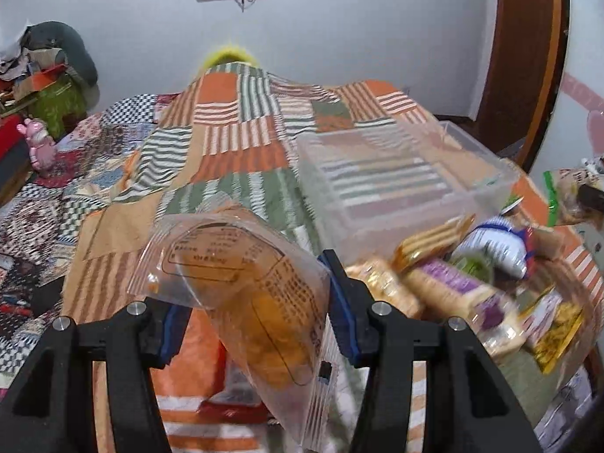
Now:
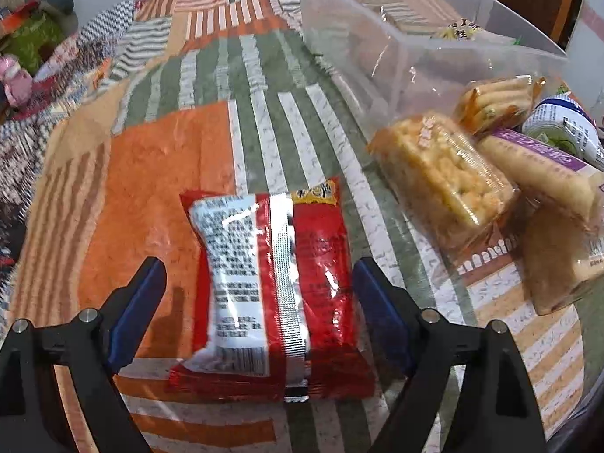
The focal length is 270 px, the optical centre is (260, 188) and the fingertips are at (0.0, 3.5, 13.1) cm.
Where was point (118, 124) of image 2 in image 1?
[155, 235]
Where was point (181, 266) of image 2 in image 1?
[206, 344]
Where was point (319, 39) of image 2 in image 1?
[307, 184]
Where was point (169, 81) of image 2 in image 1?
[194, 207]
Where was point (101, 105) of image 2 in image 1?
[137, 211]
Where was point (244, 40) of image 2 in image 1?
[253, 179]
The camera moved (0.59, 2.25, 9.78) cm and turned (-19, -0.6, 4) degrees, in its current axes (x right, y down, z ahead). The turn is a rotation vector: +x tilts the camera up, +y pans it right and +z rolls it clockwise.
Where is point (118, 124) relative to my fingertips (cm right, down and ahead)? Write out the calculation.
Match in image 1: (155, 235)
Lens distortion: too large to triangulate
Depth by eye: about 22.5 cm
Right of the camera: about -13.5 cm
Down from the camera: about -6.0 cm
From the fingertips = (right, down, depth) - fingertips = (-13.5, -6.0, 22.5) - (0.0, 3.5, 13.1) = (-13.5, -9.5, 9.4) cm
Between the fingers? no
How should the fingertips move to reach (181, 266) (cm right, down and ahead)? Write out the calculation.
Match in image 1: (206, 344)
Lens distortion: noticeable, but triangulation still works here
With the camera's turn undone = (206, 344) rotated by (19, 0.6, -4) degrees = (222, 243)
Disparity in x = 222 - 181 = 41 px
Pixels from centre = 222 - 260 = -38 px
Depth = (focal length * move right - pixels from centre * move ahead) / disparity = (270 * 0.59 - (-38) * 9.78) / 41 = (159.3 - (-371.64)) / 41 = 530.94 / 41 = 12.9 cm
Right of the camera: about -4.1 cm
Down from the camera: about 4.0 cm
From the fingertips = (right, down, depth) - fingertips = (-4.1, 4.0, 12.9) - (0.0, 3.5, 13.1) = (-4.1, 0.5, -0.2) cm
Between the fingers? maybe
